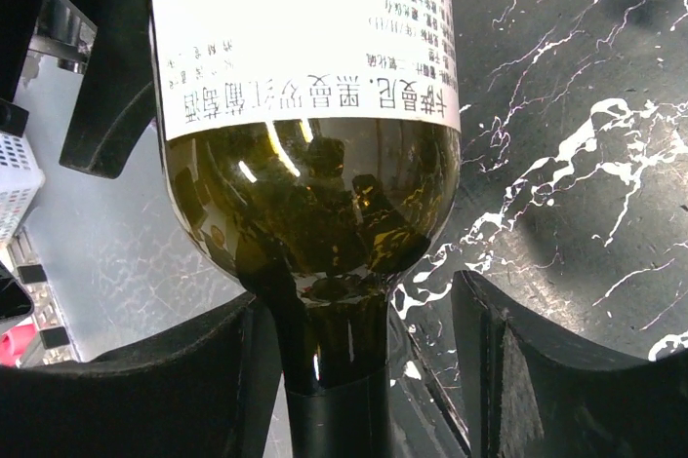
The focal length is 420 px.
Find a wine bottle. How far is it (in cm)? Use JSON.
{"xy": [308, 101], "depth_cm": 8.0}
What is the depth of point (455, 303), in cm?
14.6
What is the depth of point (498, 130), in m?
0.294
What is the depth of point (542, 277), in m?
0.285
